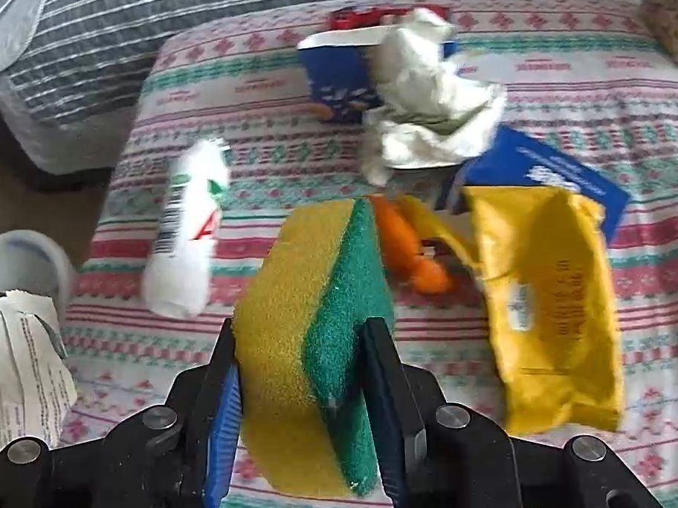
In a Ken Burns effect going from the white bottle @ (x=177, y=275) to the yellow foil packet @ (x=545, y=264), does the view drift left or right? Right.
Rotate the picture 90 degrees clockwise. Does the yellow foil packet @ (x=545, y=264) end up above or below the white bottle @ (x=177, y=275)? Below.
